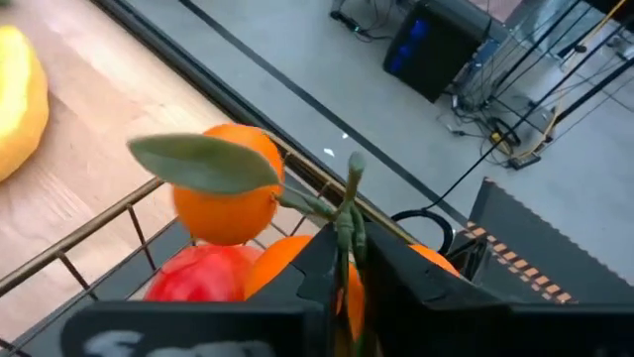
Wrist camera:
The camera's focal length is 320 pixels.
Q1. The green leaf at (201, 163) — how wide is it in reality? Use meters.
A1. 0.017 meters or so.

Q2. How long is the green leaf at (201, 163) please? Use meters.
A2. Probably 0.046 meters.

